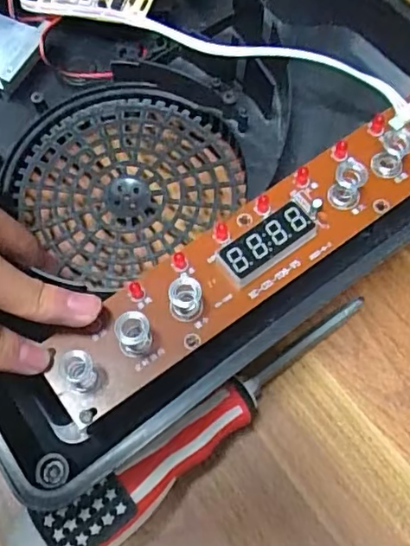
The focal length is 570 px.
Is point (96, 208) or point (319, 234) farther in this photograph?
point (96, 208)

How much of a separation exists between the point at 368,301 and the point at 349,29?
0.146 meters

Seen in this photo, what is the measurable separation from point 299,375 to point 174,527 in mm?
89

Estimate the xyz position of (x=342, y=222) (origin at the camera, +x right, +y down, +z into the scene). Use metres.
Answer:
(0.058, -0.021, 0.245)

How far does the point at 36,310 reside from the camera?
0.209 m

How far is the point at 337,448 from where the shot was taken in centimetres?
25.3

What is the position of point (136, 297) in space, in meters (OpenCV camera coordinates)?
(-0.028, 0.010, 0.232)

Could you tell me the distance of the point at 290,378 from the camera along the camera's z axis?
26.6cm

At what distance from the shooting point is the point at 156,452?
0.225 metres

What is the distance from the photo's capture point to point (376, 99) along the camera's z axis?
28.1 centimetres

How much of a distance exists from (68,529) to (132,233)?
14.2 centimetres

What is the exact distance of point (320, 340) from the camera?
0.887 ft

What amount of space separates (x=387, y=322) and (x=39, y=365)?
0.540 ft

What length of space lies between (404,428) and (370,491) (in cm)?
3.3

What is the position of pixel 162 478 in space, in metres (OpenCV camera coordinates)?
(-0.017, 0.083, 0.225)

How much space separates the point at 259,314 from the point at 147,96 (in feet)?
0.476

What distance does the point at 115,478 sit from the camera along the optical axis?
0.214 metres

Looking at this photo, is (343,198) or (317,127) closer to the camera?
(343,198)

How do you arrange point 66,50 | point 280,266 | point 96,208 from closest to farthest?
point 280,266
point 96,208
point 66,50

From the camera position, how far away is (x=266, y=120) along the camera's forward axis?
0.954 ft

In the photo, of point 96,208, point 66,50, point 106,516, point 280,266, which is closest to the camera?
point 106,516

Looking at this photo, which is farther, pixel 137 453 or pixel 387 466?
pixel 387 466

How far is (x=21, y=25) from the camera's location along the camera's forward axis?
0.322 metres
